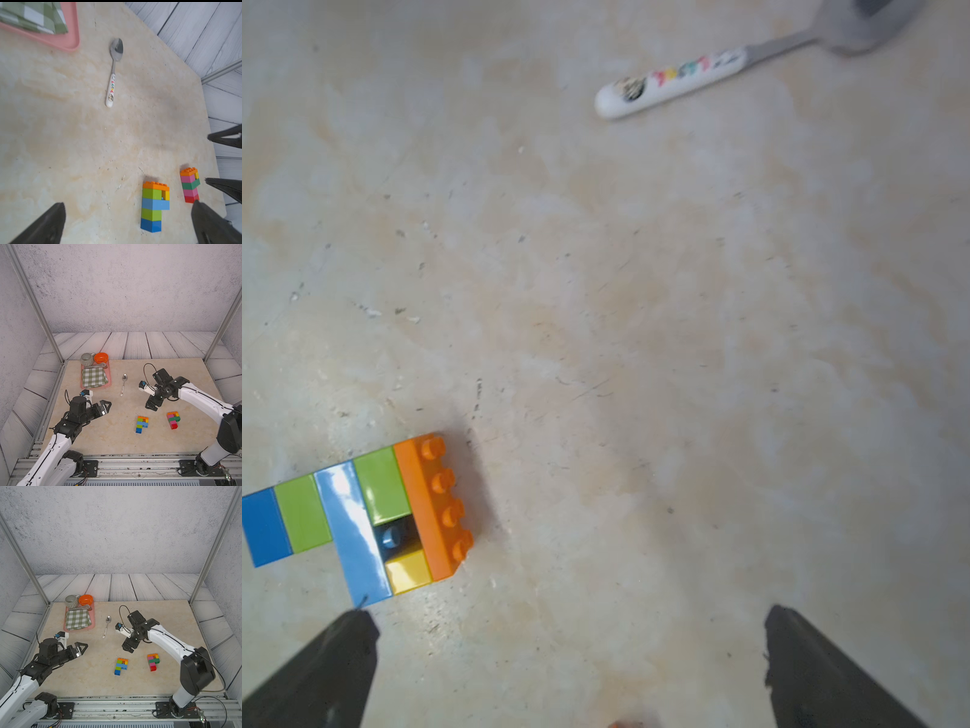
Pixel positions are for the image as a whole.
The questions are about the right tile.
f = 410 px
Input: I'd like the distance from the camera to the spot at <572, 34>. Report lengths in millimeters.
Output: The depth is 230 mm.
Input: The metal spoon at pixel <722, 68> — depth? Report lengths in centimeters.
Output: Approximately 22.9 cm.
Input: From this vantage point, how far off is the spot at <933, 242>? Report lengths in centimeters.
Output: Looks like 24.4 cm.
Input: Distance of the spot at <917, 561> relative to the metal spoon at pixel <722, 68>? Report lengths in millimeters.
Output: About 268 mm, straight-line.
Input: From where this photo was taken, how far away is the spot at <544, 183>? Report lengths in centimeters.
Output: Looks like 22.5 cm.
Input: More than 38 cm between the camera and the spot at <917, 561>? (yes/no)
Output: no
